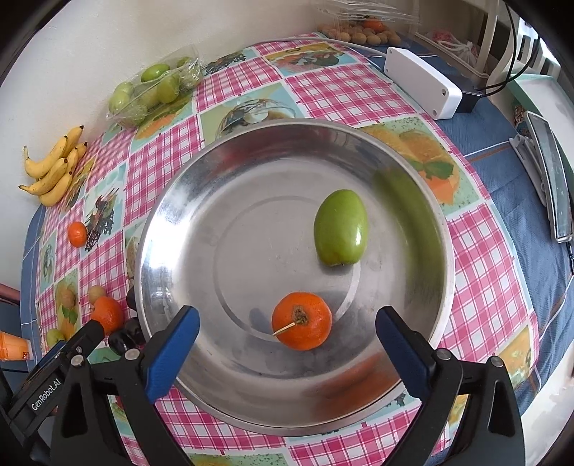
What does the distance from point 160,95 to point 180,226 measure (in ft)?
0.85

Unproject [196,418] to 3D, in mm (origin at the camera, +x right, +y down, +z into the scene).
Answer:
(-79, 152, 138)

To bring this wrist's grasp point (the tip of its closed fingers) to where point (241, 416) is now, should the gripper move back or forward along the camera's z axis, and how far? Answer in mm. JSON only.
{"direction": "back", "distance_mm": 20}

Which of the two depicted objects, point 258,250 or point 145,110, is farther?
point 145,110

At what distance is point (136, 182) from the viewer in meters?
0.23

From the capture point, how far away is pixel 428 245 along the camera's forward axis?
5.05 inches

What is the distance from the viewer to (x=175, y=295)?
0.17 metres

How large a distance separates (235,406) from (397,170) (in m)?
0.20

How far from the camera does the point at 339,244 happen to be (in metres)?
0.13

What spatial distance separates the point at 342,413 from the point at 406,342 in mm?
69

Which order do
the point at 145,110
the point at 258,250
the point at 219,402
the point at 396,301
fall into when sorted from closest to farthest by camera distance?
the point at 219,402
the point at 396,301
the point at 258,250
the point at 145,110

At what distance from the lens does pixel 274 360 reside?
0.15 meters

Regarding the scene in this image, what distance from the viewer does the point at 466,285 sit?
0.13m

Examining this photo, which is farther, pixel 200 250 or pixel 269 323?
pixel 200 250

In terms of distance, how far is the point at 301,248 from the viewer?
0.548ft

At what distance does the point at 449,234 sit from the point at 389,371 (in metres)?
0.10

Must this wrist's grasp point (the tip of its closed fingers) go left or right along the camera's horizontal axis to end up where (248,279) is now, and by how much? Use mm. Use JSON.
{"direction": "left", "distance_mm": 30}

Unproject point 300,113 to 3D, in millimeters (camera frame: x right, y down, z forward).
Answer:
(16, -146, 210)

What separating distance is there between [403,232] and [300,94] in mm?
199

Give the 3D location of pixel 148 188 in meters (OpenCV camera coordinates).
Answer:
(-0.166, -0.070, 0.221)

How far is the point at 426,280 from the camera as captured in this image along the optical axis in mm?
126

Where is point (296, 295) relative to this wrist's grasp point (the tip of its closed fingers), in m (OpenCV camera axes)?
(0.006, -0.006, 0.005)

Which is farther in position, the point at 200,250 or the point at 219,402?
the point at 200,250

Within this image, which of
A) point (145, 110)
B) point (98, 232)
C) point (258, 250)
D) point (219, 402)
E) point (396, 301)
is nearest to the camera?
point (219, 402)

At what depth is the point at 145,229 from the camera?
161mm

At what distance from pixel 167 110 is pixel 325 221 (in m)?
0.32

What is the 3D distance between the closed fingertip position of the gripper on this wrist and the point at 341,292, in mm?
45
